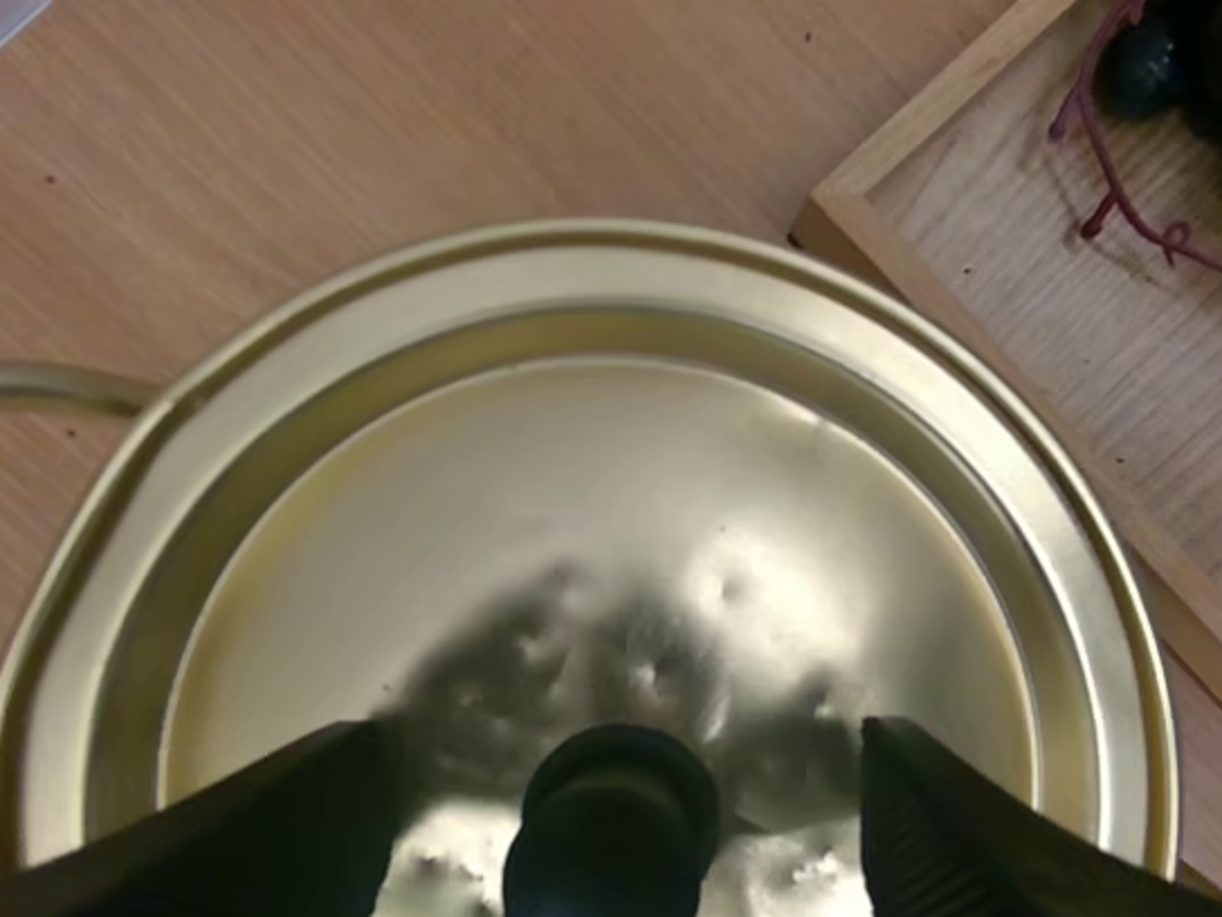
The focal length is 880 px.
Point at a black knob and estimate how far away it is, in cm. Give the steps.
Position in the image: (614, 850)
Edges: (520, 826), (703, 879)
Apparent span = sqrt((703 - 520)**2 + (879 - 826)**2) = 191 px
Real span ~ 2.2 cm
Depth = focal length * real span / apparent span = 880 * 2.2 / 191 = 10.1 cm
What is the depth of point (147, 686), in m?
0.124
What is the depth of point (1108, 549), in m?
0.132
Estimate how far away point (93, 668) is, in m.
0.119
